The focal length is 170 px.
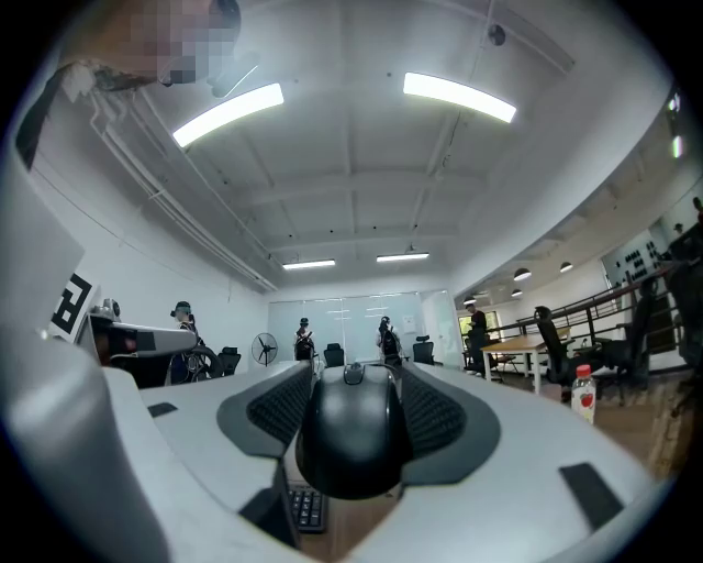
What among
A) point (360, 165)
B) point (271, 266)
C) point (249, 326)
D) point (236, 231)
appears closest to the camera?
point (360, 165)

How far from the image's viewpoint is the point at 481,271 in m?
3.214

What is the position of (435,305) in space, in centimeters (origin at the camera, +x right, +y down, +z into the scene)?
(231.4, 67.4, 452.7)

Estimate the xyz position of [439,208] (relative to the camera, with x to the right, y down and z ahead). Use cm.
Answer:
(196.6, -171.8, 345.9)

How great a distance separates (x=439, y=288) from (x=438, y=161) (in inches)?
131.69

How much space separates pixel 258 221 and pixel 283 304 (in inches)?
95.83

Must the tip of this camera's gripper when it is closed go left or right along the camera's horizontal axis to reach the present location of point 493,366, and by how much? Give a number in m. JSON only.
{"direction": "right", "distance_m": 2.325}

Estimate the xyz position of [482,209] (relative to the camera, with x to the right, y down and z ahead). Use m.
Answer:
(2.725, -1.555, 2.891)

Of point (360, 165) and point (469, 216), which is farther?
point (469, 216)

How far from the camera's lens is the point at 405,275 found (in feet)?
15.674

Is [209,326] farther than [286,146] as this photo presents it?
Yes

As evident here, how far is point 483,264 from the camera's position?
3.112m

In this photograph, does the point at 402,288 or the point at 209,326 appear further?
the point at 402,288

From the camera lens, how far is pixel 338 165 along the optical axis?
8.165ft

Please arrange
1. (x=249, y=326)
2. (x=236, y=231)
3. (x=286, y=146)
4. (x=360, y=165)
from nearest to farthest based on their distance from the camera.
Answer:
(x=286, y=146), (x=360, y=165), (x=236, y=231), (x=249, y=326)

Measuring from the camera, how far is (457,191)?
117.08 inches

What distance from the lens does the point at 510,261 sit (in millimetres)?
2427

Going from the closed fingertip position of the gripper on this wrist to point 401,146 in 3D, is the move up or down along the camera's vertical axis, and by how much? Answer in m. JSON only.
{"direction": "up", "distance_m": 2.225}

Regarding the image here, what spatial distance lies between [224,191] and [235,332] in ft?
10.210

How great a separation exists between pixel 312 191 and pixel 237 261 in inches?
82.79

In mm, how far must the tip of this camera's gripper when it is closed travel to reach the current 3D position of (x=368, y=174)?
3270

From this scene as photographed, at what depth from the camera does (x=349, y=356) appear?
13.579ft

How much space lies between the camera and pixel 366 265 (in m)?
4.972

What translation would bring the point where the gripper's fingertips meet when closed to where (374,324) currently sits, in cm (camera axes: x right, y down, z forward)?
(49.9, 110.4, 426.3)

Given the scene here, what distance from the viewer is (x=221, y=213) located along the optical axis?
9.088 feet

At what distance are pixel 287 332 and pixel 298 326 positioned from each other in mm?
376

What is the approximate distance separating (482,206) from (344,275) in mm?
3943
